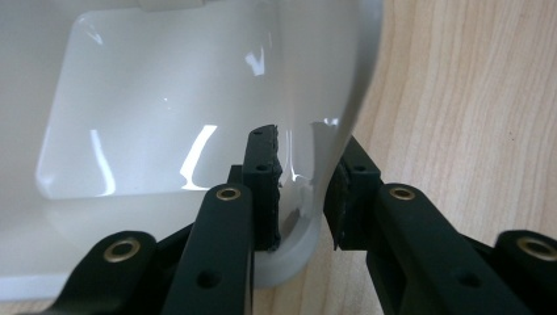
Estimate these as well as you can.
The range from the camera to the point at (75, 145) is 151 mm.
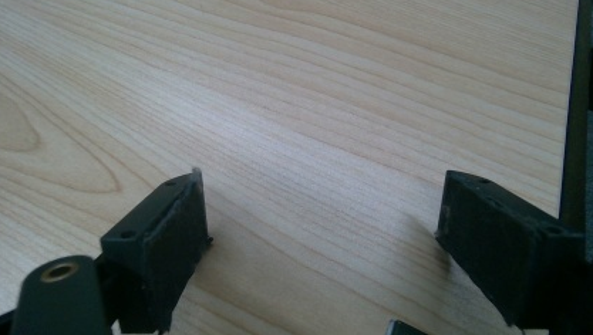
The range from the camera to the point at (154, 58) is 161 mm.
